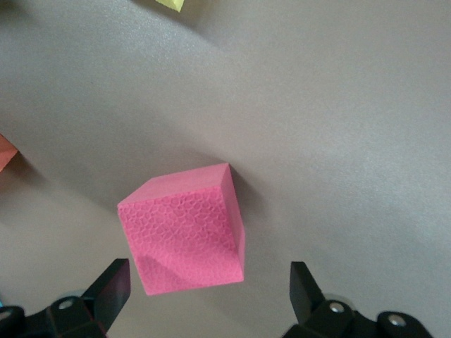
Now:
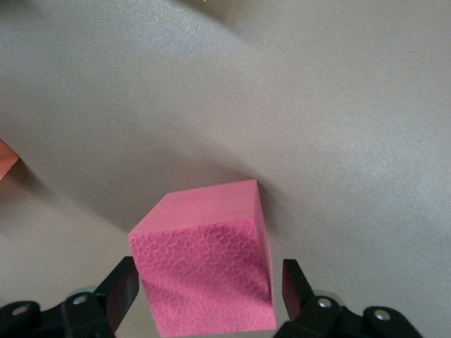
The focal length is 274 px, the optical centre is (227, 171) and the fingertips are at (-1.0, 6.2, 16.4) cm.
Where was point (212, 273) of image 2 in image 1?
[188, 235]
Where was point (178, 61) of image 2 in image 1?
[158, 63]
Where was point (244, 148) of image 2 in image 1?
[217, 136]
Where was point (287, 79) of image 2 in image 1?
[250, 76]
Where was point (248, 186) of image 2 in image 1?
[220, 167]
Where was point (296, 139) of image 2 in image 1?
[260, 126]
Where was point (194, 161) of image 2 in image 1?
[174, 149]
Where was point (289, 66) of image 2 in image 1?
[251, 65]
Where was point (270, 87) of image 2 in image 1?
[237, 83]
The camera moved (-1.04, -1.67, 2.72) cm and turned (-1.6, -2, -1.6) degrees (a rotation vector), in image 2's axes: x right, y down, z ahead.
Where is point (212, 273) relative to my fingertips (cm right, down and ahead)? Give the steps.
Match in image 1: (188, 235)
Lens distortion: small
Corrected for the turn = (188, 235) rotated by (1.6, 2, 1.6) degrees = (196, 226)
Parallax in y = 226 - 273 = -47 px
Pixels from centre = 226 - 171 = 55 px
Depth = (focal length * move down - pixels from centre * move ahead) / parallax = (274 * (-1.67) - 55 * 2.72) / (-47) = (-457.58 - 149.6) / (-47) = -607.18 / (-47) = 12.9 cm
Right of the camera = (x - centre x) * depth / focal length = (212 - 227) * 12.9 / 274 = -0.7 cm
Down from the camera = (y - centre y) * depth / focal length = (273 - 171) * 12.9 / 274 = 4.8 cm
From the fingertips = (right, down, depth) - fingertips = (-0.7, 4.8, 12.9) - (-1.0, 6.2, 16.4) = (0.3, -1.4, -3.5) cm
Between the fingers? maybe
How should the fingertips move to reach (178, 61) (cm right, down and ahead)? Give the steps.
Match in image 1: (158, 63)
Lens distortion: small
Corrected for the turn = (158, 63) rotated by (1.6, 2, 1.6) degrees = (170, 53)
Parallax in x = 170 - 178 = -8 px, too small to triangulate
Estimated depth ~ 16.1 cm
Right of the camera = (x - centre x) * depth / focal length = (178 - 227) * 16.1 / 274 = -2.9 cm
Down from the camera = (y - centre y) * depth / focal length = (61 - 171) * 16.1 / 274 = -6.5 cm
From the fingertips = (right, down, depth) - fingertips = (-2.9, -6.5, 16.1) - (-1.0, 6.2, 16.4) = (-1.9, -12.7, -0.3) cm
Between the fingers? no
